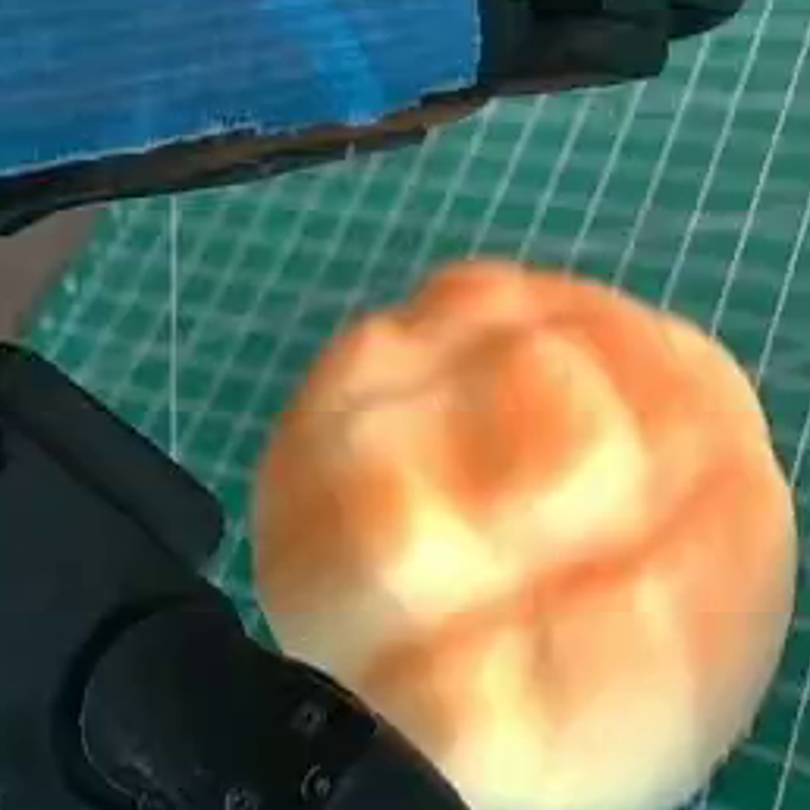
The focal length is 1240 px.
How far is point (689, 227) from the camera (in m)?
0.22
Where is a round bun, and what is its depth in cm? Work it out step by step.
Location: (532, 538)
Opposite edges: (328, 346), (755, 711)
Apparent size = √((755 − 328)² + (711 − 346)²) = 562 px
Actual size ≈ 7.2 cm
Depth = focal length × actual size ÷ apparent size = 1240 × 7.2 ÷ 562 = 15.9 cm
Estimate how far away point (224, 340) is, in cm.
23.3
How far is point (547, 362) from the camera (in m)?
0.16
